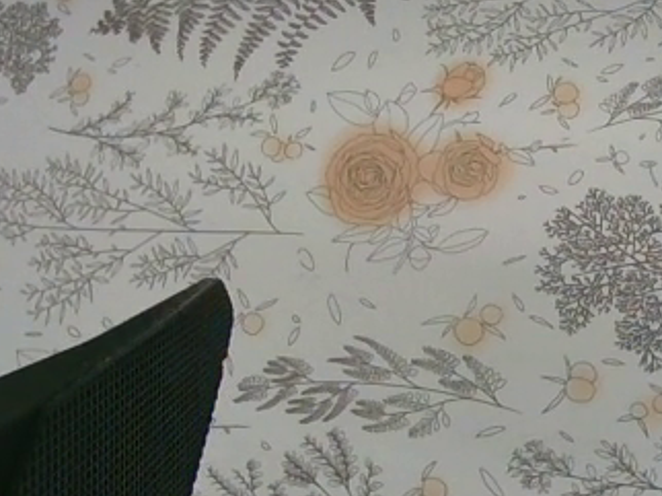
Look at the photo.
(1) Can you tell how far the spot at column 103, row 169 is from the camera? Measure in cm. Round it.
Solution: Around 38 centimetres.
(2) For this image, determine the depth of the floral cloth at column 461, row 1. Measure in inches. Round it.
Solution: Around 14 inches.
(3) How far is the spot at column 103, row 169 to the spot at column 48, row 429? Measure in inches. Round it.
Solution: Around 12 inches.
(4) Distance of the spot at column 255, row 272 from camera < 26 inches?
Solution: Yep.
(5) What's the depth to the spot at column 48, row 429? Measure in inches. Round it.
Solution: Around 4 inches.
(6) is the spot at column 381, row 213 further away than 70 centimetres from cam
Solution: Nope.
